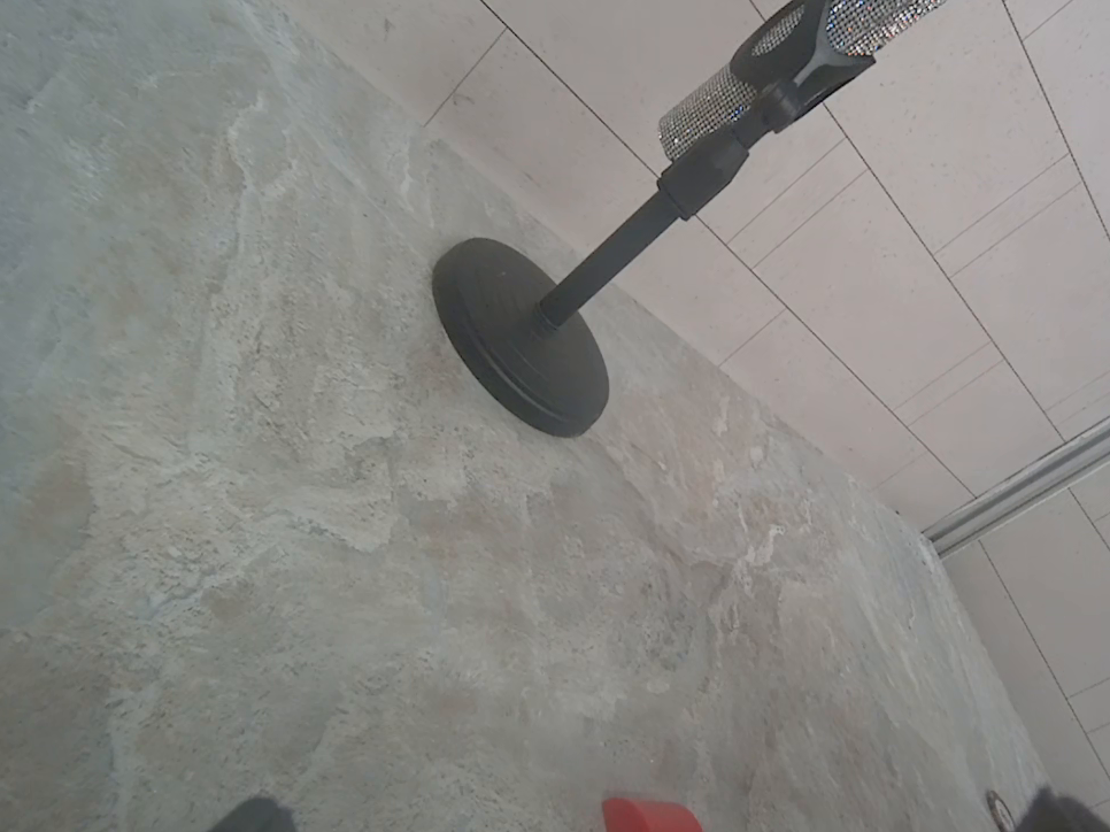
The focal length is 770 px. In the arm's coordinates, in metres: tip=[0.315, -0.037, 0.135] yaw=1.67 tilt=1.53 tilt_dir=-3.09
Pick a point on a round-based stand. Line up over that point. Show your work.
Round-based stand: at (526, 340)
Where the gripper would land: below the image
Error right in the image: about 0.011 m
Error up in the image: about 0.271 m
Image right, in the arm's axes = (cos(yaw), sin(yaw)) = (cos(1.67), sin(1.67)) = (-0.099, 0.995)
Image up, in the arm's axes = (-sin(yaw), cos(yaw)) = (-0.995, -0.099)
Move = error right * image right + error up * image up = 0.011 * (-0.099, 0.995) + 0.271 * (-0.995, -0.099) = (-0.271, -0.016) m
Target = tip + move = (0.315, -0.037) + (-0.271, -0.016) = (0.044, -0.053) m
Distance to move = sqrt((-0.271)^2 + (-0.016)^2) = 0.271 m
Lined up to begin with (within 0.02 m)? 0.271 >= 0.02, so no
